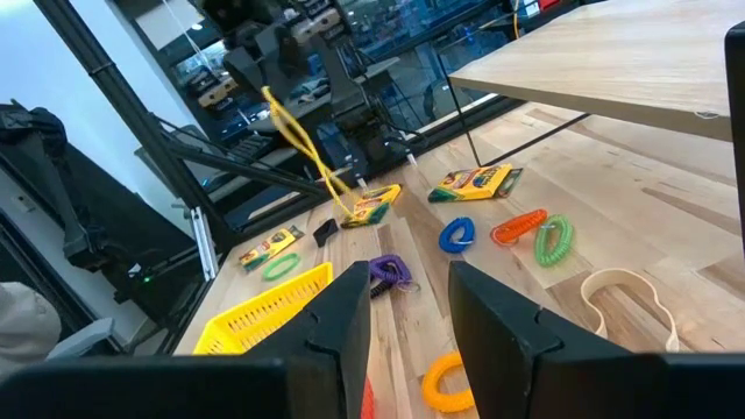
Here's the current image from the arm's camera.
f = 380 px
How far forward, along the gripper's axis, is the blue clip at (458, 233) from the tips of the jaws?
~30.3 centimetres.
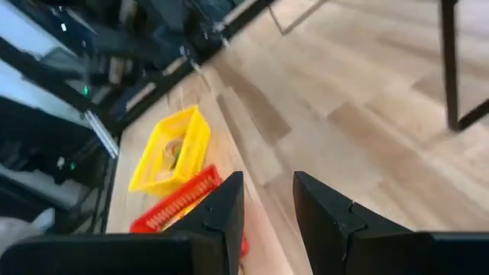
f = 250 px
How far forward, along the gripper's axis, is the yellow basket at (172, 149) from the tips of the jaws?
~34.8 centimetres.
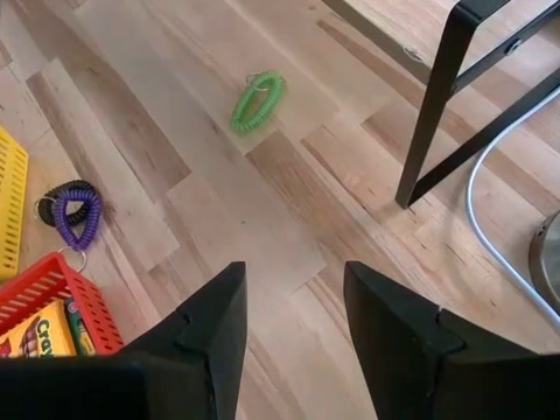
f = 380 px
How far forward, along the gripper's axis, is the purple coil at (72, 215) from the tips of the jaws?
~21.6 centimetres.
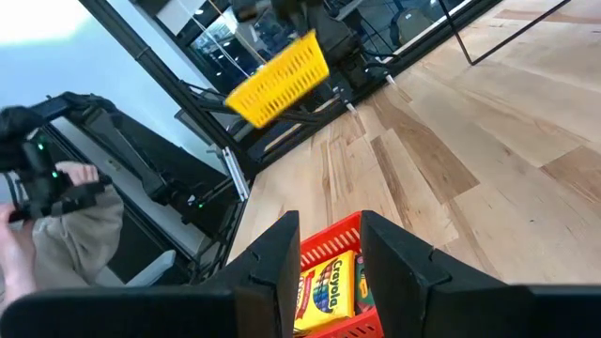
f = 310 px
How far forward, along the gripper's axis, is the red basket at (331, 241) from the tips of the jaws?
~16.9 centimetres.
